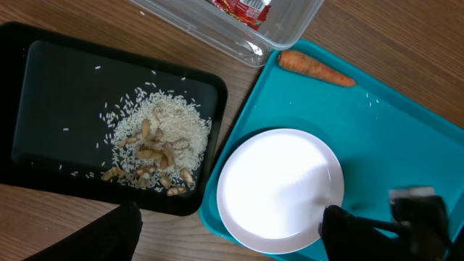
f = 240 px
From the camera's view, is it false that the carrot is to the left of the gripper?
yes

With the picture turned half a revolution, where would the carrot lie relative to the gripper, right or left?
left

